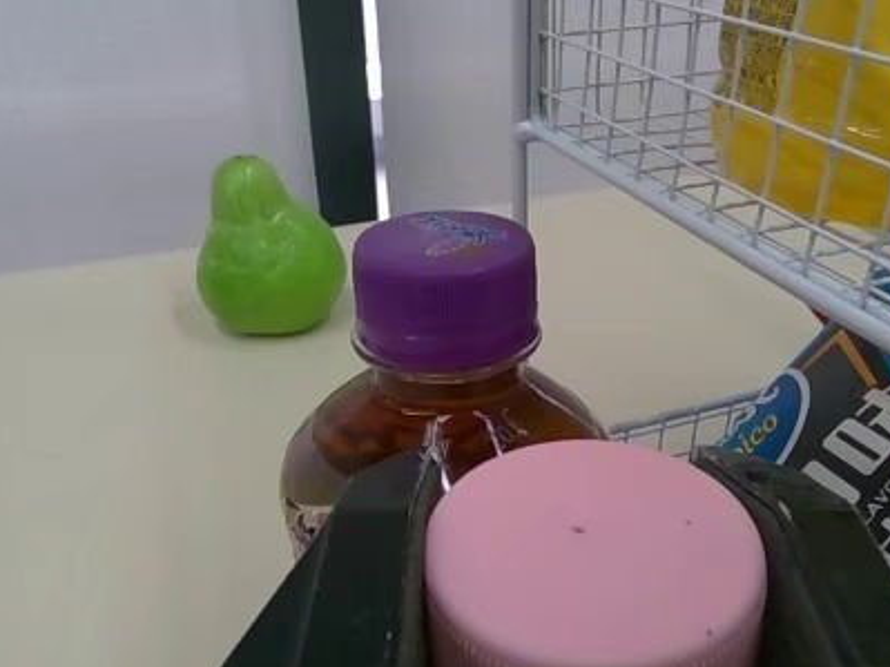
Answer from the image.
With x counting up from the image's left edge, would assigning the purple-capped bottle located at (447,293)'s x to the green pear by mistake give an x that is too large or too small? too large
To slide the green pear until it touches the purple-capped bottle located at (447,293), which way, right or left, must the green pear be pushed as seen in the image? right
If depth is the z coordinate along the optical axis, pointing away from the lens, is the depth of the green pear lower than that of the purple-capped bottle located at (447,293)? no
